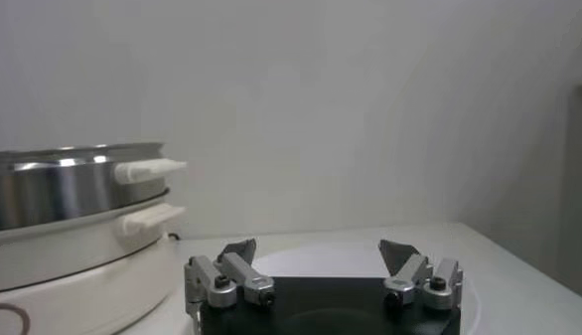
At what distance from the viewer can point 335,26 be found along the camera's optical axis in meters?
0.678

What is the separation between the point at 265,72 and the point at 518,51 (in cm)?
53.5

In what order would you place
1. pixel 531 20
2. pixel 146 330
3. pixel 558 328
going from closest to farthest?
pixel 558 328
pixel 146 330
pixel 531 20

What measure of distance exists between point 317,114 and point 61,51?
587 millimetres

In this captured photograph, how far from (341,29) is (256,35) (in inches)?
7.04

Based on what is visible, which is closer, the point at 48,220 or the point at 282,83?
the point at 48,220

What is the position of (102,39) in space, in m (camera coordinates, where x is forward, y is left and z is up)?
(0.725, 0.412, 0.281)

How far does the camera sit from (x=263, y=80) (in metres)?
0.705

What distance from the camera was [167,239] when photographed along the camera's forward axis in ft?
1.564

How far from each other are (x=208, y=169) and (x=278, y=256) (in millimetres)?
294

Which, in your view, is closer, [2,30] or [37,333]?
[37,333]

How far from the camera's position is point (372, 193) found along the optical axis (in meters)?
0.718

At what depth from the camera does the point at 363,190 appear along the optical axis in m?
0.719

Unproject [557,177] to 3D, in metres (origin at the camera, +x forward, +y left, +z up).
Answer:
(0.690, -0.591, -0.022)

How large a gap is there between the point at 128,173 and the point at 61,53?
560 millimetres

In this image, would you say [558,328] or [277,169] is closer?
[558,328]

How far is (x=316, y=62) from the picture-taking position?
69.1 centimetres

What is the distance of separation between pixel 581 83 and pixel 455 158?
0.300m

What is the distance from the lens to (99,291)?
1.164 feet

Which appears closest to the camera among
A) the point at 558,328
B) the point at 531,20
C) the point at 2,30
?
the point at 558,328

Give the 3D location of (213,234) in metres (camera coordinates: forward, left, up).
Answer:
(0.752, 0.178, -0.153)

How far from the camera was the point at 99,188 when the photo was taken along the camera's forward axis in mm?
358

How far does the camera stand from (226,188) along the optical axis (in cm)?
74.0
